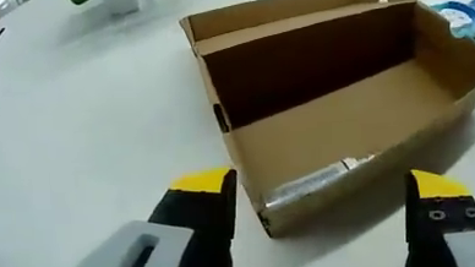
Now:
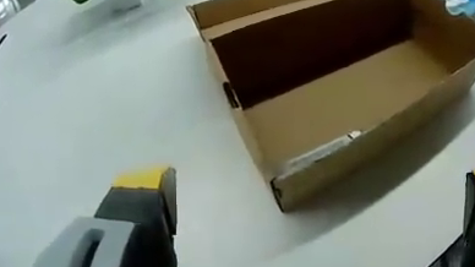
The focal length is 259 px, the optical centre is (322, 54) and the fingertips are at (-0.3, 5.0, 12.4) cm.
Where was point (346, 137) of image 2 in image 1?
[340, 165]
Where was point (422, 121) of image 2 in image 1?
[421, 148]
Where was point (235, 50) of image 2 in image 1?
[228, 69]
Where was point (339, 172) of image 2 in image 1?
[331, 200]
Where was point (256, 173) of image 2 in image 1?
[245, 196]
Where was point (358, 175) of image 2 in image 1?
[350, 203]
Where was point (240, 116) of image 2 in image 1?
[230, 140]
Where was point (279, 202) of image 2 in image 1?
[267, 229]
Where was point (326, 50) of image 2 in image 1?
[324, 70]
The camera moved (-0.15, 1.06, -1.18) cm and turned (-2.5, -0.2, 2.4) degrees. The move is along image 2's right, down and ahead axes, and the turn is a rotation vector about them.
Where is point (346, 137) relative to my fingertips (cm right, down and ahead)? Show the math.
Same point in image 1: (340, 165)
Lens distortion: too large to triangulate
Depth ~ 23.1 cm
Right of the camera ~ 2.2 cm
Down from the camera ~ 7.7 cm
Offset = (right, down, depth) - fingertips = (2.2, 7.7, 23.1) - (-0.3, 5.0, 12.4) = (2.5, 2.7, 10.7) cm
If I closed now, would that point be between the fingertips? no
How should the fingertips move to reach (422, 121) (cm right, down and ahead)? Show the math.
Same point in image 1: (421, 148)
Lens distortion: too large to triangulate
Depth ~ 26.0 cm
Right of the camera ~ 11.0 cm
Down from the camera ~ 7.3 cm
Offset = (right, down, depth) - fingertips = (11.0, 7.3, 26.0) - (-0.3, 5.0, 12.4) = (11.3, 2.3, 13.6) cm
If I closed now, would that point be between the fingertips? no
